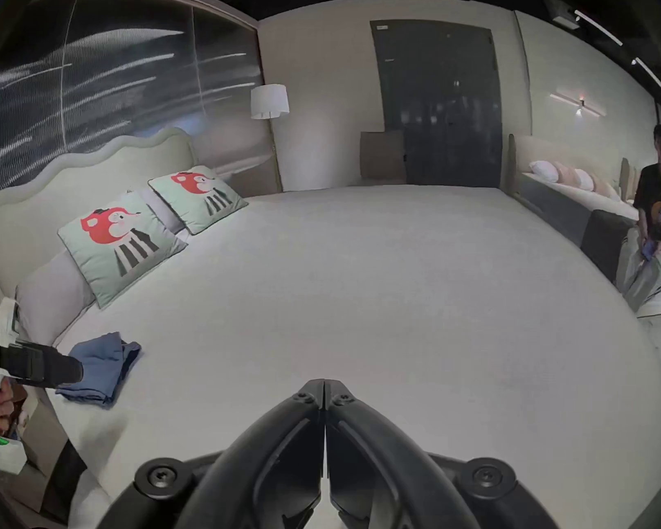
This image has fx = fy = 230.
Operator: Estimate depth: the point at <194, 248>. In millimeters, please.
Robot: Depth: 786 mm.
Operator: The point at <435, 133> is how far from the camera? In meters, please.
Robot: It's about 2.248 m away.
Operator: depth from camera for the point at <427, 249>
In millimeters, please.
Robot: Approximately 536 mm.
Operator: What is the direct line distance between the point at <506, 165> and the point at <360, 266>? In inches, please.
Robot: Around 115.1 in.
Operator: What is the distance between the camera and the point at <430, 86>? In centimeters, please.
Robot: The camera is 197.0 cm from the point at <430, 86>.
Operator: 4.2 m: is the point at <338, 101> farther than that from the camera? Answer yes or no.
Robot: No
